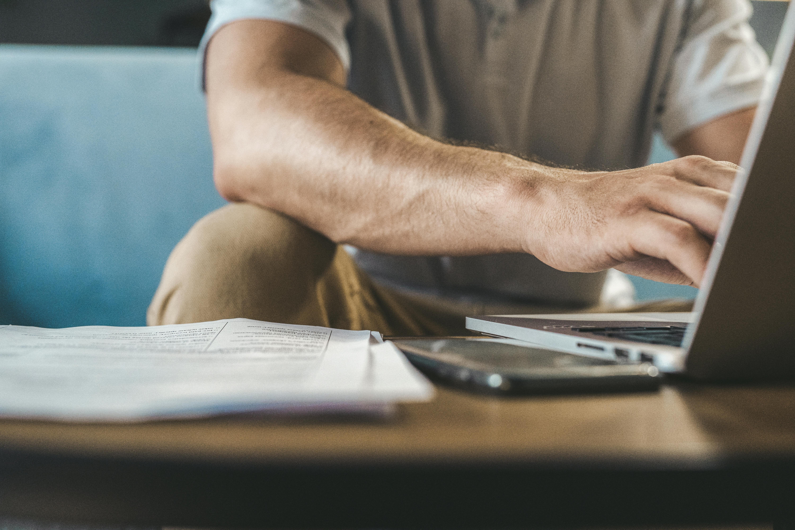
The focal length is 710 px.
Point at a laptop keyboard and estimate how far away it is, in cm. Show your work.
Position in the image: (640, 334)
Opposite edges: (571, 329), (684, 336)
Size in pixels = √((684 - 571)² + (336 - 329)²) = 113 px
Real size ≈ 8.5 cm
Depth = focal length · real size / size in pixels = 710 · 8.5 / 113 = 53.4 cm
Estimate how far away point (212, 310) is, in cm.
69.3
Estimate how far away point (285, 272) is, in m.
0.757
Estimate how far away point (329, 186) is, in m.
0.808
